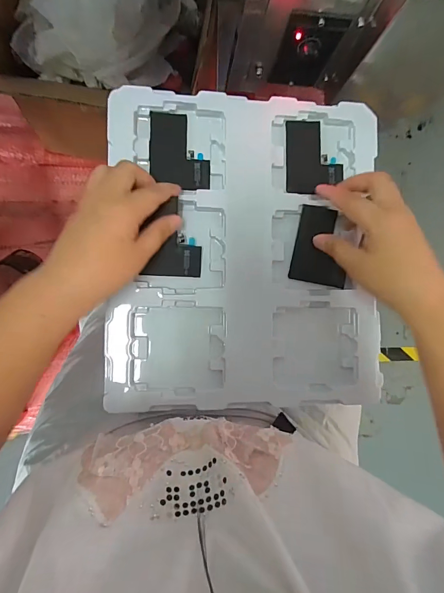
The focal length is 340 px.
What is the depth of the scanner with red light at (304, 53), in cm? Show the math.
Edge pixels: (322, 12), (297, 86)
Physical size: about 8.3 cm
Size in pixels = sqrt((322 - 297)^2 + (86 - 12)^2) = 78 px
Depth = focal length * physical size / size in pixels = 340 * 8.3 / 78 = 36.2 cm
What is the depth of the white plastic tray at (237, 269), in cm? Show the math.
Edge pixels: (221, 92), (221, 409)
Physical size: about 32.3 cm
Size in pixels = 409 - 92 = 317 px
Depth = focal length * physical size / size in pixels = 340 * 32.3 / 317 = 34.6 cm
